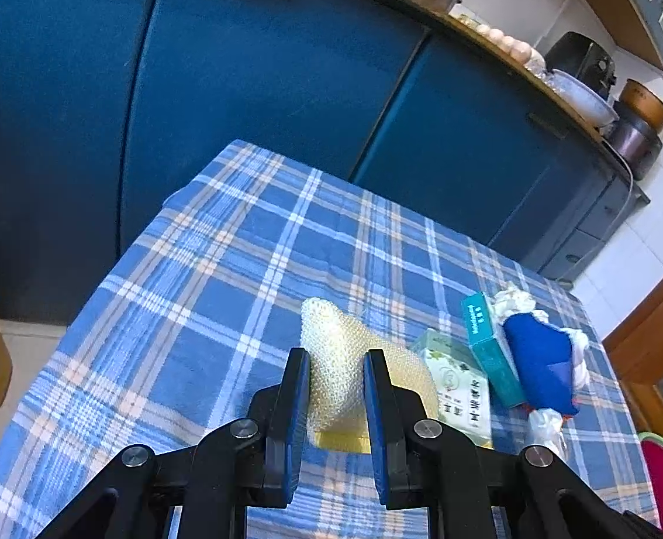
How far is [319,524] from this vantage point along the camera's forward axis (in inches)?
5.92

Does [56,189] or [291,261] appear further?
[56,189]

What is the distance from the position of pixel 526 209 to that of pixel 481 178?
23.3 centimetres

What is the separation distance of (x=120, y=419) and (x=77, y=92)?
436mm

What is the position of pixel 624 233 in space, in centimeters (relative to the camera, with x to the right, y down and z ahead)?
(120.3, -14.6, 111.7)

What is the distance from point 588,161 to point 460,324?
80.5 centimetres

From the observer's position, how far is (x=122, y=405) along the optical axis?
0.156 metres

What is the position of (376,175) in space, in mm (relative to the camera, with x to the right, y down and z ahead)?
(81, -168, 629)

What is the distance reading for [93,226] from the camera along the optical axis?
0.504 meters

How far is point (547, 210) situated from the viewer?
866 millimetres

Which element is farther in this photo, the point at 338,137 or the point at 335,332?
the point at 338,137

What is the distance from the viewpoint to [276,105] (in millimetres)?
480

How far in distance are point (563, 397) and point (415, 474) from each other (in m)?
0.209

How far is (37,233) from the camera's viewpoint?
464 millimetres

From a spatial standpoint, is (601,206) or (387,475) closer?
(387,475)

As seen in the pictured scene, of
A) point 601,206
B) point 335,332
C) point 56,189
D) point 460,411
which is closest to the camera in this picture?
point 335,332

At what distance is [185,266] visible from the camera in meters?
0.242

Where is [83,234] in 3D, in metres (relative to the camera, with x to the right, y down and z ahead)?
(-0.422, -0.058, 0.508)

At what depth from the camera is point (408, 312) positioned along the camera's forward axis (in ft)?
0.982

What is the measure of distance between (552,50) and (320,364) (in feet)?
4.142

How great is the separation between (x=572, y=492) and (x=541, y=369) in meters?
0.199

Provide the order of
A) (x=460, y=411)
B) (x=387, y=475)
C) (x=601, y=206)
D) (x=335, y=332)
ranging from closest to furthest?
(x=387, y=475) < (x=335, y=332) < (x=460, y=411) < (x=601, y=206)

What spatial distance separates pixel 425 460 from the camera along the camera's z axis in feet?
0.237
